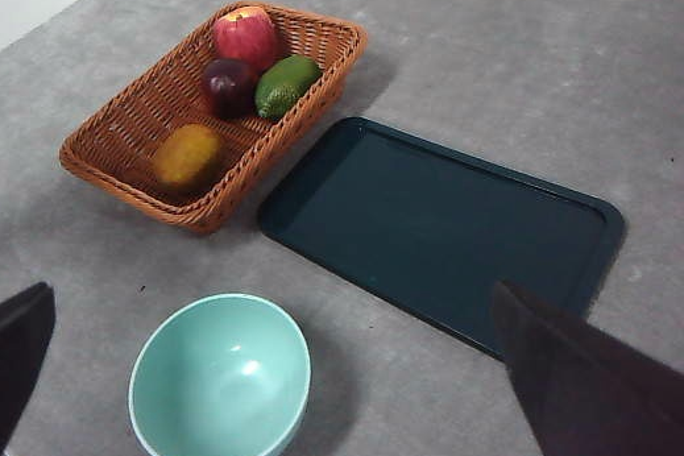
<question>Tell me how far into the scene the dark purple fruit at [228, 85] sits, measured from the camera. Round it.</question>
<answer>Approximately 0.59 m.</answer>
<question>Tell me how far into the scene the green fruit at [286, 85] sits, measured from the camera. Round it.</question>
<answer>Approximately 0.57 m.</answer>
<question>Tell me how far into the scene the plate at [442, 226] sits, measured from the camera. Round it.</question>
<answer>Approximately 0.49 m.</answer>
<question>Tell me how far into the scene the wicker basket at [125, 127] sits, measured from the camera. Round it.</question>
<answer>Approximately 0.61 m.</answer>
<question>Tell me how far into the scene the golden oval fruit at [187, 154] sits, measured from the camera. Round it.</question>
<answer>Approximately 0.53 m.</answer>
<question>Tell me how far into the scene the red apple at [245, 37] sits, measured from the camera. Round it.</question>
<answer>Approximately 0.62 m.</answer>
